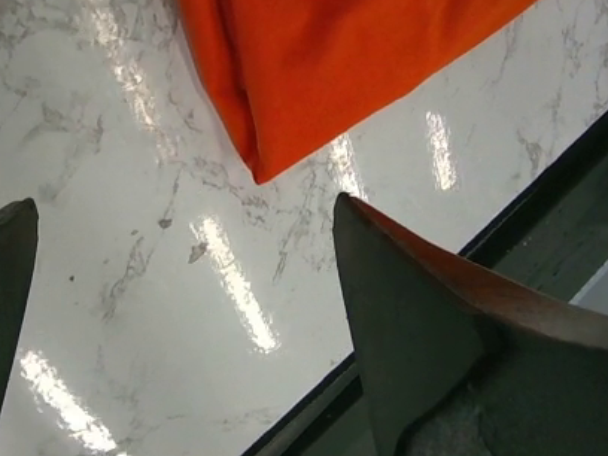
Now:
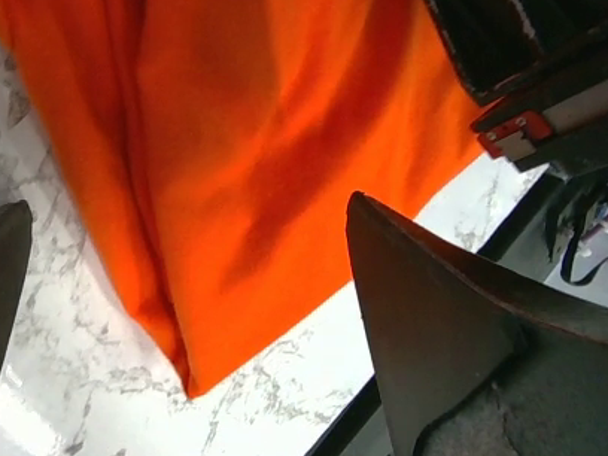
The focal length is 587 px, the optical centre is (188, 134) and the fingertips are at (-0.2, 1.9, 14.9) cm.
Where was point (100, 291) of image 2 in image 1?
[188, 76]
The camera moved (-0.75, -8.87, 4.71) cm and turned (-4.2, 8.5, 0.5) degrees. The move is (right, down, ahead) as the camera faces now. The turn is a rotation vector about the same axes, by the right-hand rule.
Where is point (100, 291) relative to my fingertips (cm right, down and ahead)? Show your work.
Same point in image 1: (188, 76)
Lens distortion: small
Without the rotation = (188, 76) rotated by (4.2, -8.5, -0.5) degrees = (99, 32)
Shift in y = 32 - 291 = -259 px
Pixels from centre = 32 - 134 = -102 px
Depth = (focal length · move down - pixels from centre · move ahead) / shift = (587 · (-8.87) - (-102) · 4.71) / (-259) = (-5206.69 - (-480.42)) / (-259) = -4726.27 / (-259) = 18.2 cm
Right of the camera = (x - centre x) · depth / focal length = (100 - 188) · 18.2 / 587 = -2.7 cm
Down from the camera = (y - centre y) · depth / focal length = (291 - 134) · 18.2 / 587 = 4.9 cm
From the fingertips = (right, down, depth) - fingertips = (-2.7, 4.9, 18.2) - (-0.2, 1.9, 14.9) = (-2.5, 3.0, 3.3) cm
Between the fingers? no
